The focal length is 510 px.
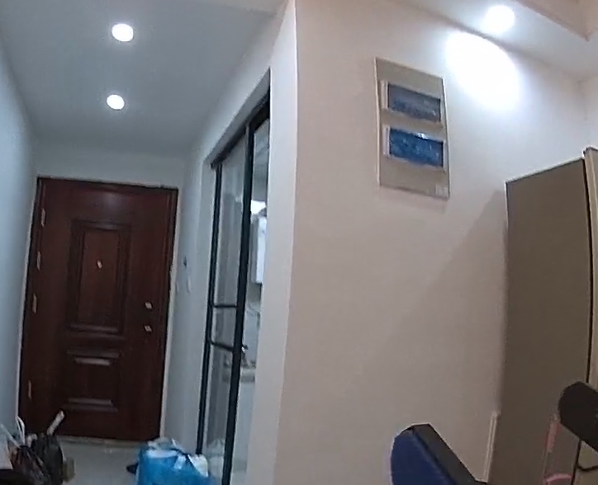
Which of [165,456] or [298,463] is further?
[165,456]

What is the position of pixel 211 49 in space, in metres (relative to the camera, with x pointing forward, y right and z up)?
(2.409, -0.401, 0.977)

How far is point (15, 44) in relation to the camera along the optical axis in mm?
2203

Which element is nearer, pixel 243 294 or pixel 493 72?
pixel 493 72

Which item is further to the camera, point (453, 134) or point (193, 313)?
point (193, 313)

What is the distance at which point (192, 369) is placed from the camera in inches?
128.79

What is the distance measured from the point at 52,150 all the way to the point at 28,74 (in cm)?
136.3

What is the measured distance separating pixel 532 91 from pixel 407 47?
736 mm

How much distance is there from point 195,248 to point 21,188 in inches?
51.95

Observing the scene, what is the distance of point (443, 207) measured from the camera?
6.153 ft

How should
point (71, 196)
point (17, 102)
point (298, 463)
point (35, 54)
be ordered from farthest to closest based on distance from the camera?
point (71, 196) → point (17, 102) → point (35, 54) → point (298, 463)

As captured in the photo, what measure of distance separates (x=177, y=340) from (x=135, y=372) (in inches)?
21.28

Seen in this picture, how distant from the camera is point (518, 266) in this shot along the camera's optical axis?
6.211 feet

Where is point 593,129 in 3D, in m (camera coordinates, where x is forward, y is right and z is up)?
(2.331, 1.598, 0.609)

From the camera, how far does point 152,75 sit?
268.3 cm

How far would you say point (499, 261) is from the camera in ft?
6.413

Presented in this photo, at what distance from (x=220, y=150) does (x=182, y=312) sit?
129.7 cm

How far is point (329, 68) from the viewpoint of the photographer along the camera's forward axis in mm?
1784

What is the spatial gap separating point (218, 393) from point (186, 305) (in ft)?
3.293

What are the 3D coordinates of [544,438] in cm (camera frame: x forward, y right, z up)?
(158.9, 92.6, -66.5)

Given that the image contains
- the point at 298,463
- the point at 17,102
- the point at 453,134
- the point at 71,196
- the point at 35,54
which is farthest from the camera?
the point at 71,196

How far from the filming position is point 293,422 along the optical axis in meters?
1.563

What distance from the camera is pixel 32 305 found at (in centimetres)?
361.8
